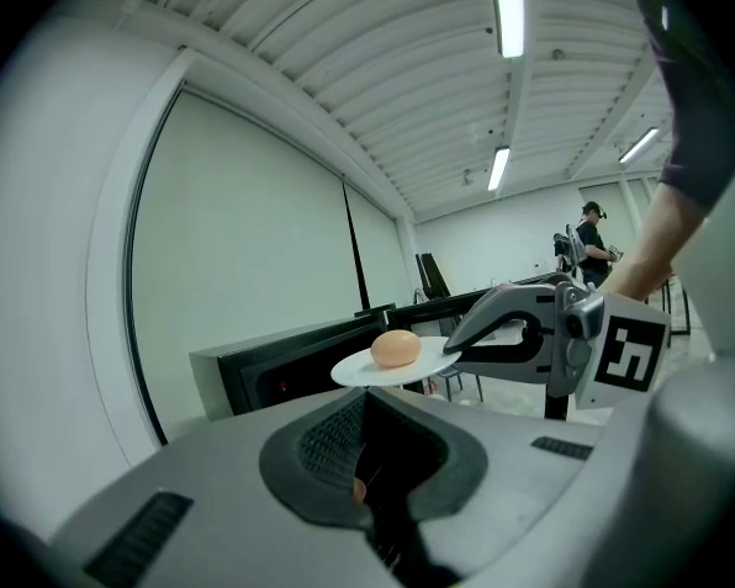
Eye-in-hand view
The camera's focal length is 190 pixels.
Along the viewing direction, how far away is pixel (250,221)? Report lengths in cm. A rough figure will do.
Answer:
Approximately 100 cm.
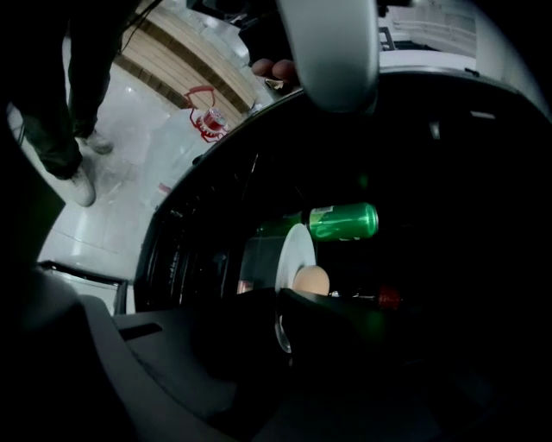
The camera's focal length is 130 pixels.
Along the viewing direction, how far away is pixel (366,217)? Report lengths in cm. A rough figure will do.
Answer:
Approximately 19 cm.
